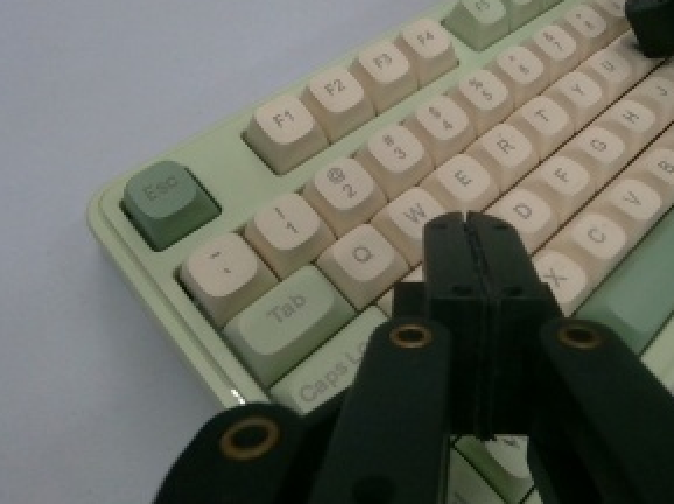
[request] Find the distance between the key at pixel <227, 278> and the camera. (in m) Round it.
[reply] 0.12 meters
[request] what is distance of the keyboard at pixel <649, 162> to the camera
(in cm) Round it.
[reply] 16 centimeters
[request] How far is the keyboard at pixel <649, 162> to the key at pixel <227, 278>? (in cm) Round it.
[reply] 13 centimeters
